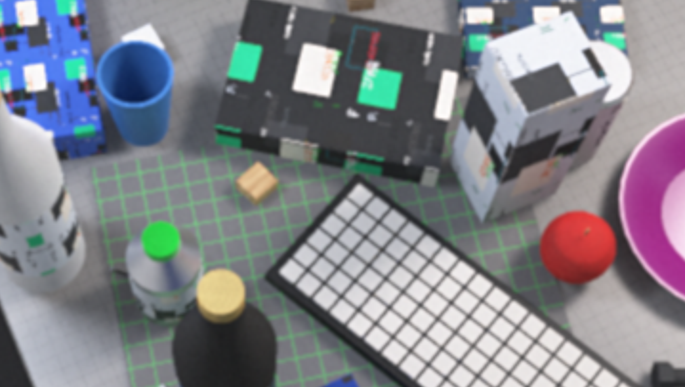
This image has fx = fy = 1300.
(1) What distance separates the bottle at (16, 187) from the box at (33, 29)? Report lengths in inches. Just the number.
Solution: 10.9
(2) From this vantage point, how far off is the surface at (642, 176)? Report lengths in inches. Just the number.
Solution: 47.0
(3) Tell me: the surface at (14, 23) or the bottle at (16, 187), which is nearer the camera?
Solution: bottle at (16, 187)
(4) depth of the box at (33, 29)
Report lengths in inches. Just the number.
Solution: 46.5
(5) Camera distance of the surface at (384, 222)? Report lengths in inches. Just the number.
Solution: 45.5
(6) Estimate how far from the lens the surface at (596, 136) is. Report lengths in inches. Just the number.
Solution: 45.4
